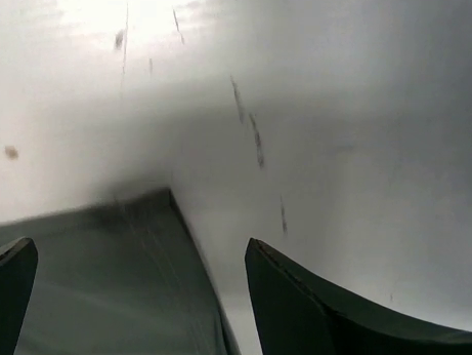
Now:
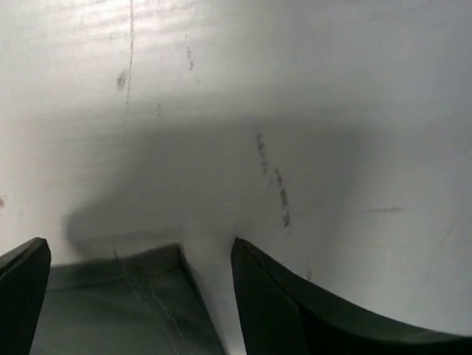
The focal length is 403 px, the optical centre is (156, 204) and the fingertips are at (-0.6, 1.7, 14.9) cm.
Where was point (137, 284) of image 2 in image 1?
[135, 224]
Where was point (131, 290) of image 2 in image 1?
[130, 229]
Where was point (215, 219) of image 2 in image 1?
[200, 163]
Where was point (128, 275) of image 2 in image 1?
[127, 215]
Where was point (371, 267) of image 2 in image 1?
[336, 198]
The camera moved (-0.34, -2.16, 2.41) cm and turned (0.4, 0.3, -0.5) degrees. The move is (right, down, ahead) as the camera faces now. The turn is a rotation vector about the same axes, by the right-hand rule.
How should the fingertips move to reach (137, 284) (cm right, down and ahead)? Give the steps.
In image 1: (135, 224)
Lens distortion: small
Corrected for the turn = (135, 224) rotated by (-0.4, -0.3, 0.5) degrees = (133, 227)
Disparity in y = 227 - 284 = -57 px
Pixels from centre = 227 - 204 = 23 px
Depth = (focal length * move down - pixels from centre * move ahead) / disparity = (403 * (-2.16) - 23 * 2.41) / (-57) = (-870.48 - 55.43) / (-57) = -925.91 / (-57) = 16.2 cm
Right of the camera = (x - centre x) * depth / focal length = (137 - 156) * 16.2 / 403 = -0.8 cm
Down from the camera = (y - centre y) * depth / focal length = (284 - 204) * 16.2 / 403 = 3.2 cm
From the fingertips = (right, down, depth) - fingertips = (-0.8, 3.2, 16.2) - (-0.6, 1.7, 14.9) = (-0.2, 1.5, 1.3) cm
Would closing now pinch that exact spot? no
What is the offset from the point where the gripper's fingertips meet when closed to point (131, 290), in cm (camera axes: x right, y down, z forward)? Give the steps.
In image 1: (130, 229)
Lens distortion: small
Corrected for the turn = (130, 229) rotated by (-0.4, -0.3, 0.5) degrees = (128, 232)
Disparity in y = 232 - 290 = -58 px
Pixels from centre = 232 - 204 = 28 px
Depth = (focal length * move down - pixels from centre * move ahead) / disparity = (403 * (-2.16) - 28 * 2.41) / (-58) = (-870.48 - 67.48) / (-58) = -937.96 / (-58) = 16.2 cm
Right of the camera = (x - centre x) * depth / focal length = (131 - 156) * 16.2 / 403 = -1.0 cm
Down from the camera = (y - centre y) * depth / focal length = (290 - 204) * 16.2 / 403 = 3.5 cm
From the fingertips = (right, down, depth) - fingertips = (-1.0, 3.5, 16.2) - (-0.6, 1.7, 14.9) = (-0.4, 1.8, 1.3) cm
Would closing now pinch that exact spot? no
